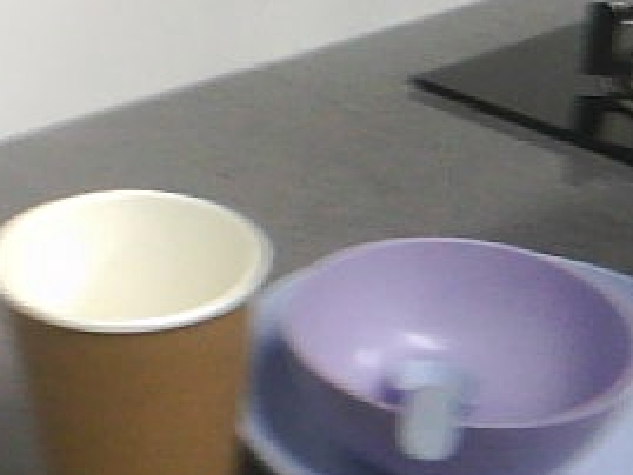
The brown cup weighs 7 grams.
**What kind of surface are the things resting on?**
They are on a flat grey surface that looks like a countertop.

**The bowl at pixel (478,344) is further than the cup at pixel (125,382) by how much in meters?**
0.19 m.

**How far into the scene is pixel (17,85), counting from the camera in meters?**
0.76 m.

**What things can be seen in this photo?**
Brown cup, purple bowl, blue dish, flat black panel

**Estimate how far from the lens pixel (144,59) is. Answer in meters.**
0.83 m.

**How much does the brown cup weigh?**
The brown cup weighs 7 grams.

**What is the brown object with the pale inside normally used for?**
Holding drinks

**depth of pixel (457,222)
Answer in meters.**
0.68 m.

